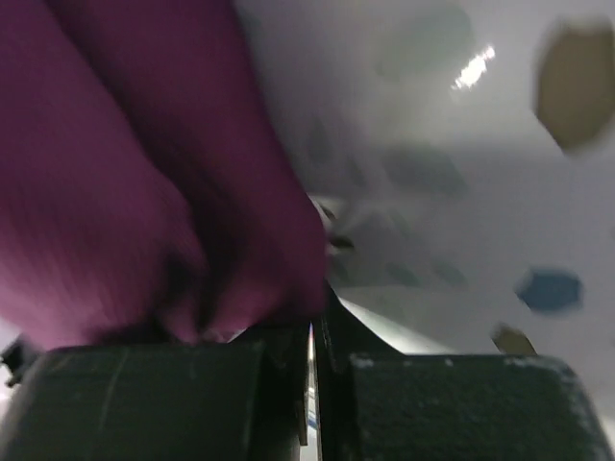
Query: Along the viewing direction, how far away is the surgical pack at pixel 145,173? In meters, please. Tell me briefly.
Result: Looking through the camera, the surgical pack at pixel 145,173 is about 0.077 m away.
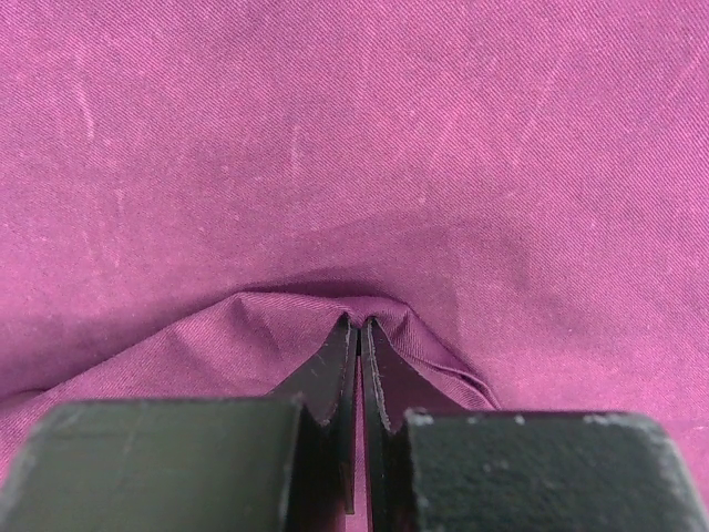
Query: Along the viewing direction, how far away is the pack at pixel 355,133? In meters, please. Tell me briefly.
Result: Looking through the camera, the pack at pixel 355,133 is about 0.119 m away.
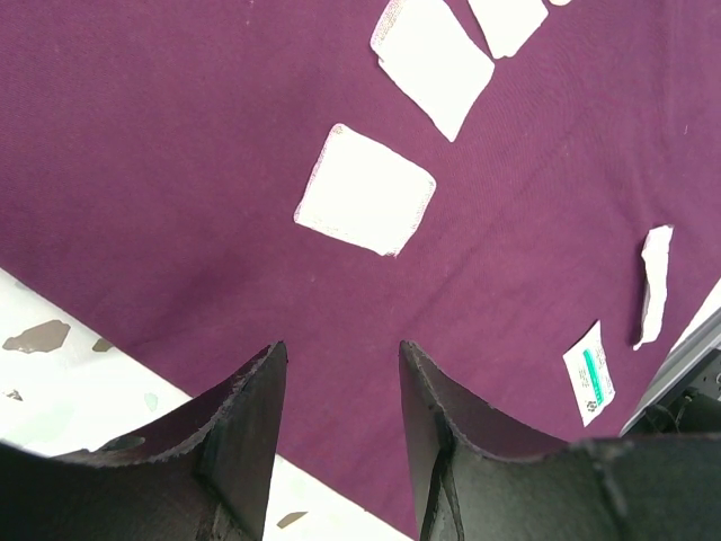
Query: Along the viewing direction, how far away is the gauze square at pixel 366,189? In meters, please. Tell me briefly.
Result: Looking through the camera, the gauze square at pixel 366,189 is about 0.224 m away.
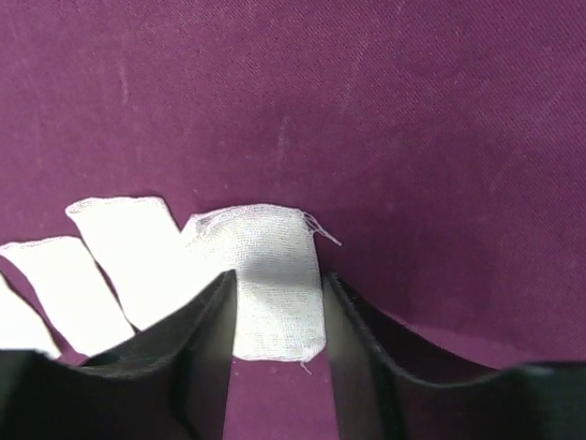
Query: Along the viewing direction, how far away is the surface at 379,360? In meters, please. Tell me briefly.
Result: Looking through the camera, the surface at 379,360 is about 0.075 m away.
